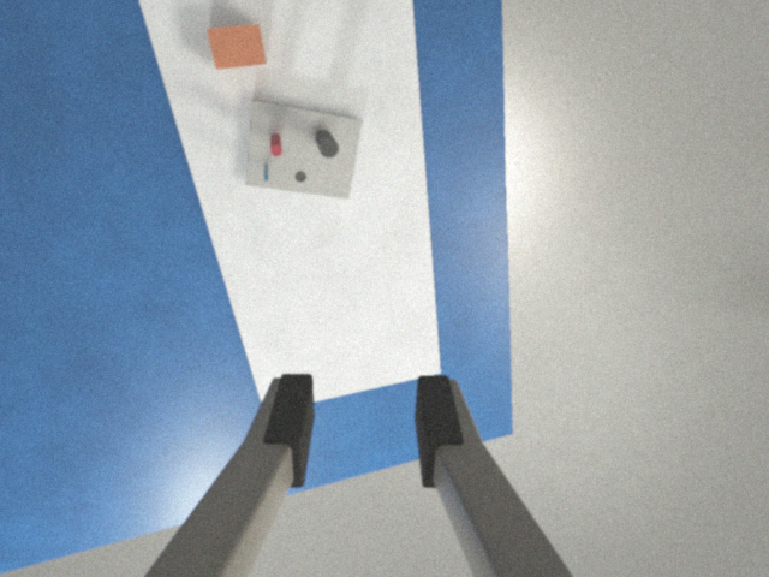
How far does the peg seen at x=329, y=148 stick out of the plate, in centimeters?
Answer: 4.5
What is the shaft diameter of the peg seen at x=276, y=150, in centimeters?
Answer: 0.9
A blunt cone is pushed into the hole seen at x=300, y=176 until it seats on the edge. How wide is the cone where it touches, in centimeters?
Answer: 1.1
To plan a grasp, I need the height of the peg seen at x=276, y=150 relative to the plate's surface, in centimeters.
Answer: 5.8
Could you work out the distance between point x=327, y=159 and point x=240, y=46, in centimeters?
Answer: 11.6
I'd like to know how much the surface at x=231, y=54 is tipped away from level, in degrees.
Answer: 0
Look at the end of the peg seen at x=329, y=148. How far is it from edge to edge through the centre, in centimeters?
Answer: 1.7
